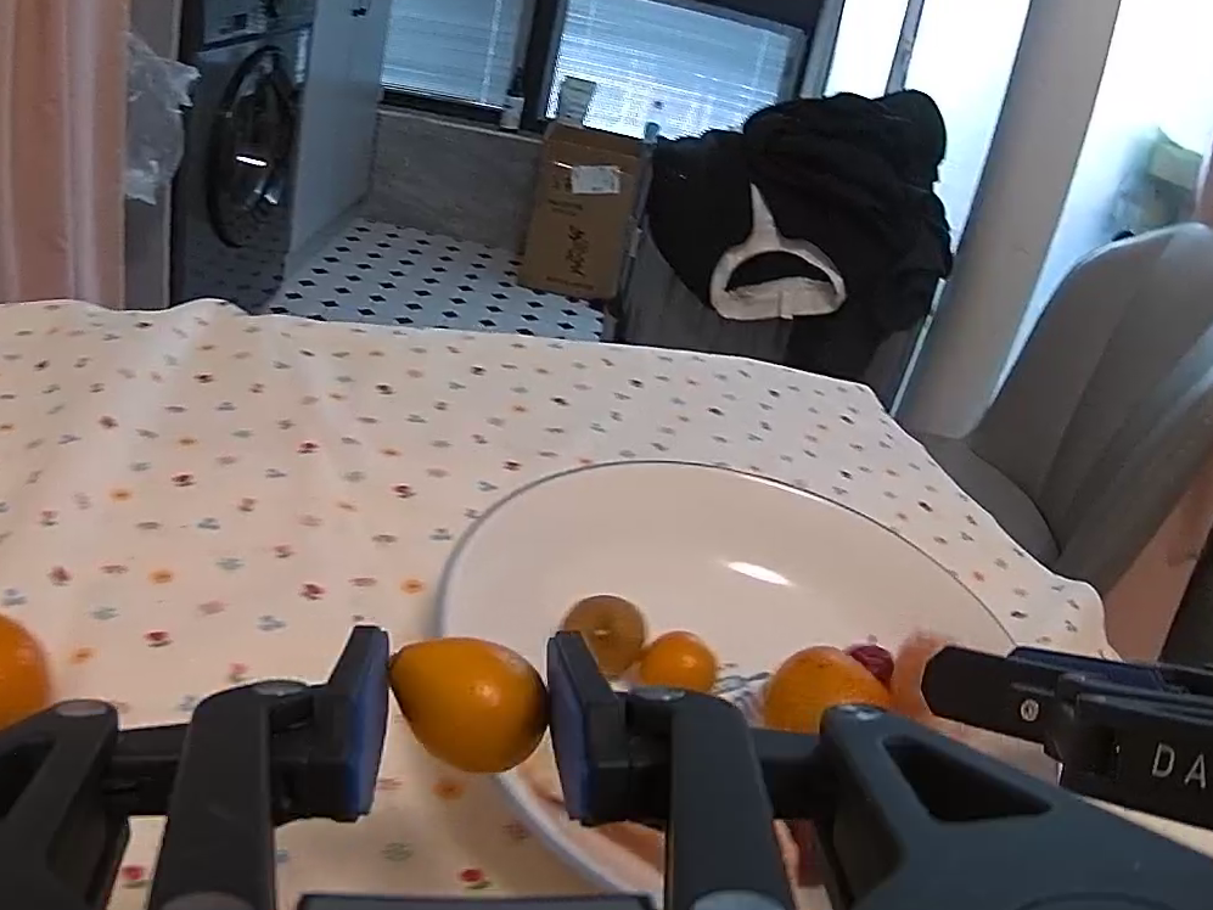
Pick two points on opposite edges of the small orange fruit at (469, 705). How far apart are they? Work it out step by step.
Real size ≈ 2.1 cm
Opposite edges: (469, 638), (469, 773)
Apparent size = 773 - 638 = 135 px
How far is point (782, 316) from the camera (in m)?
1.145
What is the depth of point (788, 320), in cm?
118.4
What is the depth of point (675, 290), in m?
1.200
